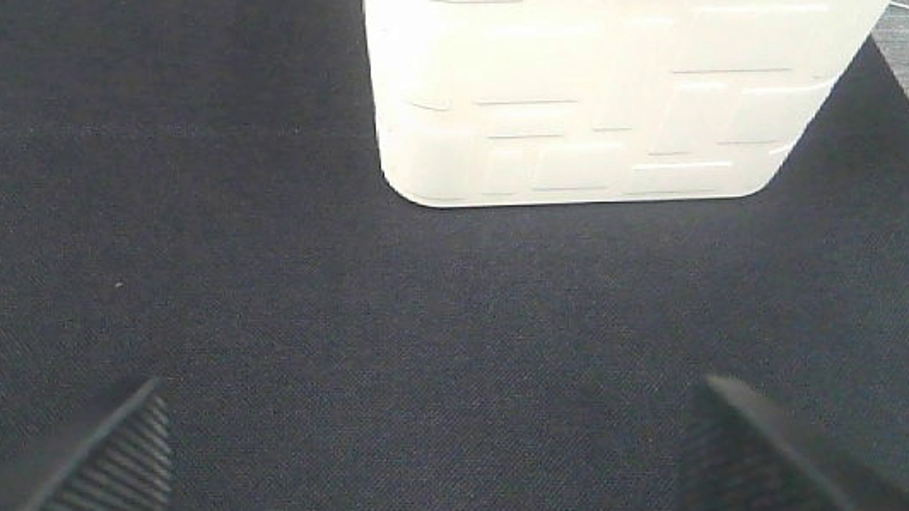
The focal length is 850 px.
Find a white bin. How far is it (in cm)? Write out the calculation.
Location: (598, 93)
Edges: (366, 22), (877, 22)
Size in the image = 877 − 366 = 511 px
Actual size ≈ 19.5 cm
Depth = focal length × actual size / size in the image = 850 × 19.5 / 511 = 32.4 cm
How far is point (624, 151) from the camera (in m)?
0.384
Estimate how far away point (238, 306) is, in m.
0.374
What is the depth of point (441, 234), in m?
0.404
